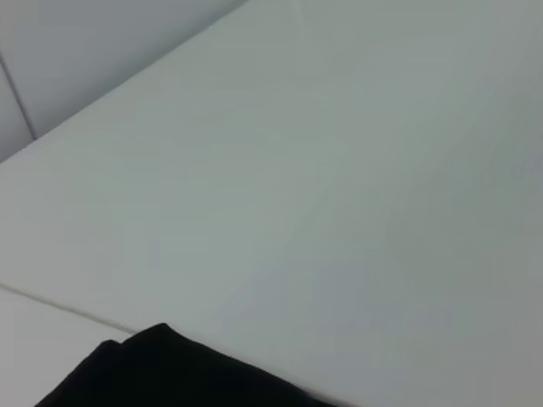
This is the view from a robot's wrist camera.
camera-nearest of the point at (131, 58) and the point at (212, 177) = point at (212, 177)
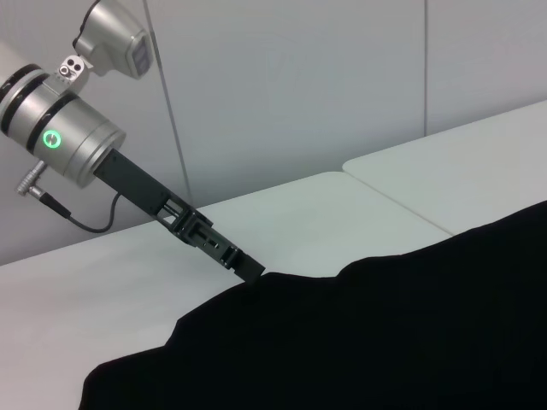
camera-nearest of the point at (267, 38) and the point at (444, 309) = point at (444, 309)
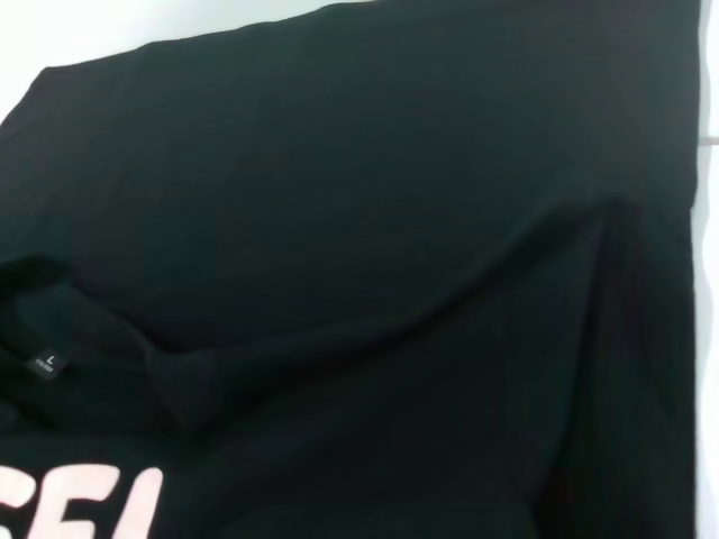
camera-nearest of the shirt at (336, 225) and the point at (132, 201) = shirt at (336, 225)
